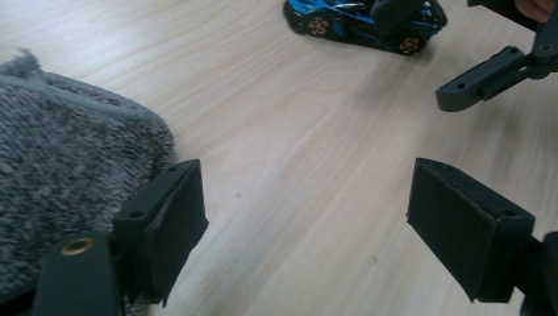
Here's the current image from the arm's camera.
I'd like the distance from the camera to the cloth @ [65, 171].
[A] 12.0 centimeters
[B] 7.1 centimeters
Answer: [A] 12.0 centimeters
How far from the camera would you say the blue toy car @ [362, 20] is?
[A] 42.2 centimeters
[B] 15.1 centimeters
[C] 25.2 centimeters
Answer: [C] 25.2 centimeters
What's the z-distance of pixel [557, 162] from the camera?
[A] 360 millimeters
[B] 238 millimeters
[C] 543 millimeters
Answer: [B] 238 millimeters
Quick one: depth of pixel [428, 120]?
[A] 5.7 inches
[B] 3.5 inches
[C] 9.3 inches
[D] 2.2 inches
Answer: [C] 9.3 inches
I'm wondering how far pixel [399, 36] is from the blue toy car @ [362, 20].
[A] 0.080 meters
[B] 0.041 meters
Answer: [B] 0.041 meters
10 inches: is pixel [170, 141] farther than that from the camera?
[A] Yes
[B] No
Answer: [B] No
